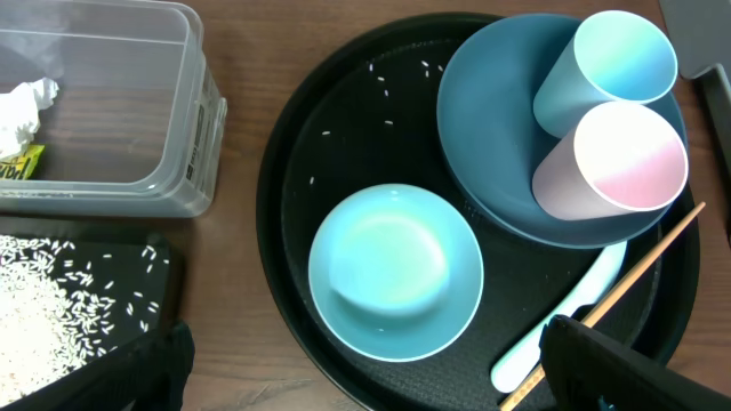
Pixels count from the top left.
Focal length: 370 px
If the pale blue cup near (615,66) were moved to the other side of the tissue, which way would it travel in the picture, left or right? Left.
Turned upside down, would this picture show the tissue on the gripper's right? Yes.
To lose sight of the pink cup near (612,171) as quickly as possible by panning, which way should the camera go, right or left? Left.
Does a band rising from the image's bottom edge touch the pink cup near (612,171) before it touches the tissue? Yes.
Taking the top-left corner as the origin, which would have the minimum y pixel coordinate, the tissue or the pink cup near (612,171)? The tissue.
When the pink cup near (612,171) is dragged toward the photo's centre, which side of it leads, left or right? Left.
